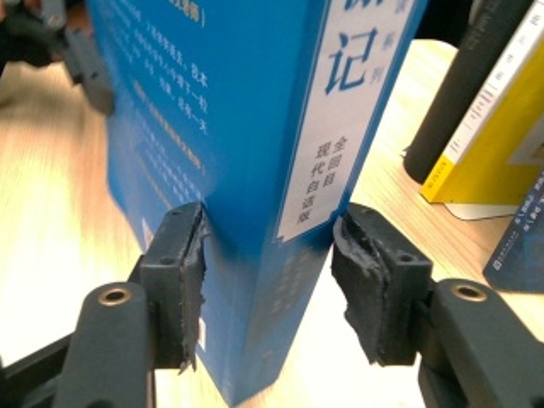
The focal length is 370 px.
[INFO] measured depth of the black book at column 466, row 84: 26.2 cm.
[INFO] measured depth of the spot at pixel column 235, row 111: 7.5 cm.
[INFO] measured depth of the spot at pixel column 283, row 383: 18.2 cm.
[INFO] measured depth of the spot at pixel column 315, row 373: 18.9 cm.
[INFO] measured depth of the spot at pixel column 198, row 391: 17.2 cm.
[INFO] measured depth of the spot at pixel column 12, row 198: 23.6 cm.
